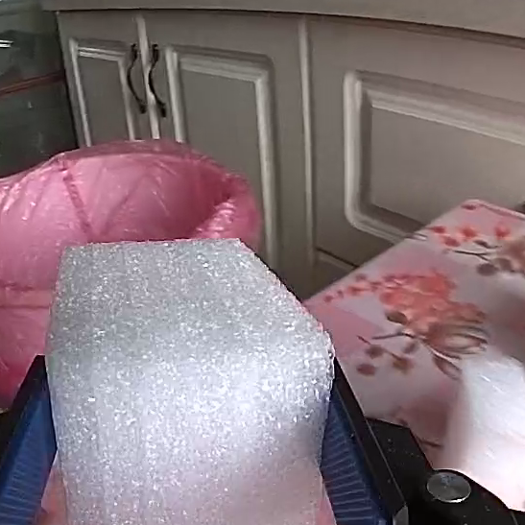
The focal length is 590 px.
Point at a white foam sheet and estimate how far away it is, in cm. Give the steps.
Pixel: (187, 370)
Opposite edges: (56, 438), (326, 404)
Apparent span = sqrt((326 - 56)^2 + (438 - 404)^2) = 272 px
True span ≈ 5.2 cm
Depth = focal length * true span / apparent span = 590 * 5.2 / 272 = 11.3 cm
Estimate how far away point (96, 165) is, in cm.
53.3
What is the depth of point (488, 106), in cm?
52.6
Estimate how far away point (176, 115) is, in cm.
100.8
